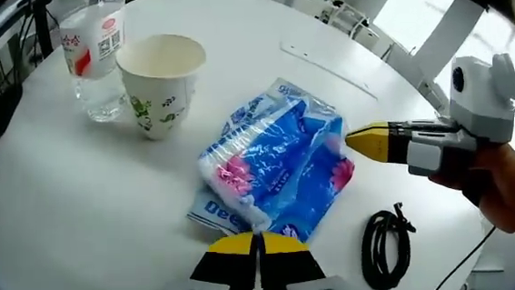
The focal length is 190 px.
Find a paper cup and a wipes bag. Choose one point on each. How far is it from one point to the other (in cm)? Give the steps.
Paper cup: at (160, 65), depth ≈ 14.5 cm
Wipes bag: at (277, 168), depth ≈ 14.0 cm
Gap in the image plane ≈ 13.6 cm
Depth gap = 14.5 − 14.0 = 0.5 cm
Straight-line distance = √(gap in the image plane² + depth gap²) = √(13.6² + 0.5²) = 13.6 cm
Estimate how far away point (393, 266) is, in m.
0.169
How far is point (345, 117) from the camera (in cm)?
30.0
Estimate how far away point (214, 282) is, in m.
0.064
